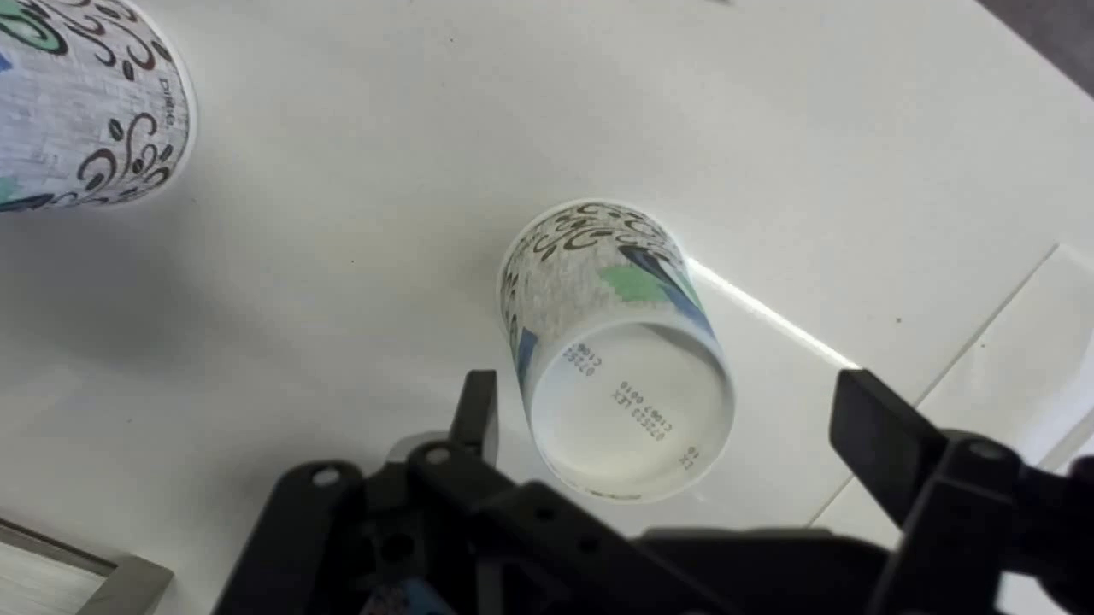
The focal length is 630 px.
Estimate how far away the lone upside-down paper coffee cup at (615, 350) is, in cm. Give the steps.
True size ≈ 5.9 cm
Endpoints: (519, 385), (707, 317)
Size in the image = sqrt((707 - 519)^2 + (385 - 317)^2) = 200 px
Depth = focal length * true size / size in the image = 630 * 5.9 / 200 = 18.6 cm
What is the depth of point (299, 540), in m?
0.092
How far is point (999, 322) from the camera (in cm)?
29.5
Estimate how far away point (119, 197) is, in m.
0.252
